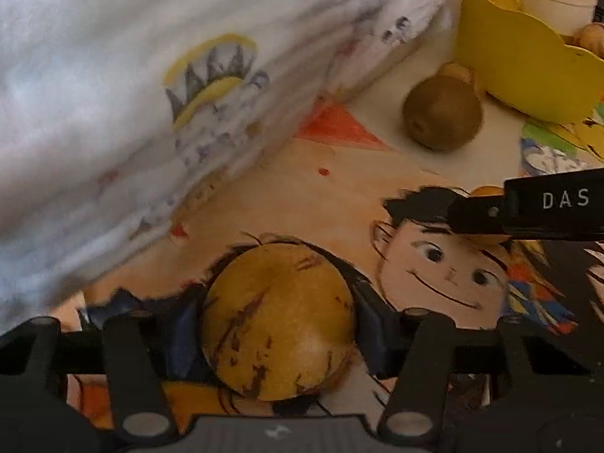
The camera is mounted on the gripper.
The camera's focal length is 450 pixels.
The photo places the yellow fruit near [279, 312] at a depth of 120 mm.
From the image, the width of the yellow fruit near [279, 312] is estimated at 44 mm.
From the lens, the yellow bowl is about 347 mm away.
